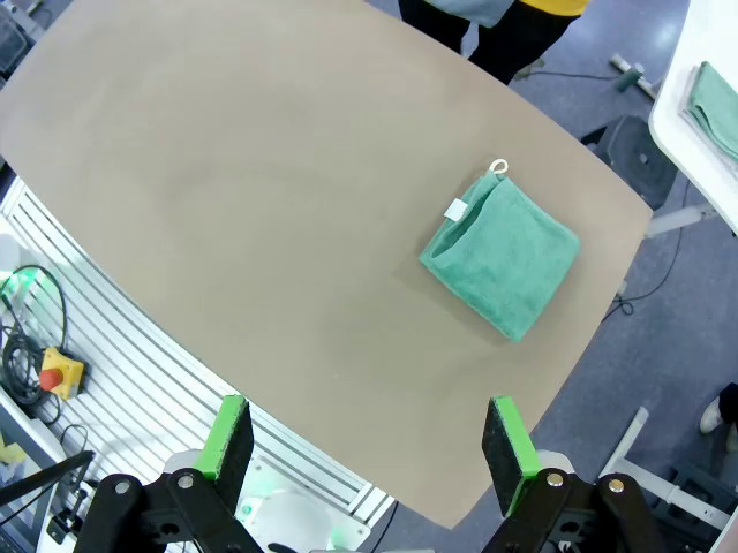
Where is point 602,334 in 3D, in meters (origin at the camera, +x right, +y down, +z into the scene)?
(0.896, 0.193, 1.443)

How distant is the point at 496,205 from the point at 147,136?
53.4 centimetres

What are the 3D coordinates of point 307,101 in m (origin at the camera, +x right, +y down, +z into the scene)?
(-0.094, -0.270, 0.571)

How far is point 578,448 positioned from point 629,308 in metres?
0.59

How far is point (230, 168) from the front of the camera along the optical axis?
1.835 feet

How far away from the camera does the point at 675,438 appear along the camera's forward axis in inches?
55.70

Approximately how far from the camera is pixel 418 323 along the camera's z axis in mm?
551

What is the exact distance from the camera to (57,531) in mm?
574

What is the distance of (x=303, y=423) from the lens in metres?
0.54

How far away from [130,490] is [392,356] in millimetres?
478

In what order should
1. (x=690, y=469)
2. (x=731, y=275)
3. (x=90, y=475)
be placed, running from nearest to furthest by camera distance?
(x=90, y=475) < (x=690, y=469) < (x=731, y=275)

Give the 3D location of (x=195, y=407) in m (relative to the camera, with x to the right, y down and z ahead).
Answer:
(-0.309, 0.215, 0.669)

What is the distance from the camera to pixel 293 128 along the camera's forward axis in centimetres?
56.7

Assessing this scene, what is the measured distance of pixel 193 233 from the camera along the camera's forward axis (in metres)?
0.55

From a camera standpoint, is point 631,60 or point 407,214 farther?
point 631,60

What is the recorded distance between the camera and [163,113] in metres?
0.56

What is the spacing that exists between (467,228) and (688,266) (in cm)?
159.5

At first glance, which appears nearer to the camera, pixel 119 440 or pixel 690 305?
pixel 119 440

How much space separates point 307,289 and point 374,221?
12.8 cm

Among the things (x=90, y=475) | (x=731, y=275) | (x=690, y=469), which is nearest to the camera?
(x=90, y=475)

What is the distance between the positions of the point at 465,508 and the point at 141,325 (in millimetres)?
623

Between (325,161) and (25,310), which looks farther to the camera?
(25,310)

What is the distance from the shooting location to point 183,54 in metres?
0.57
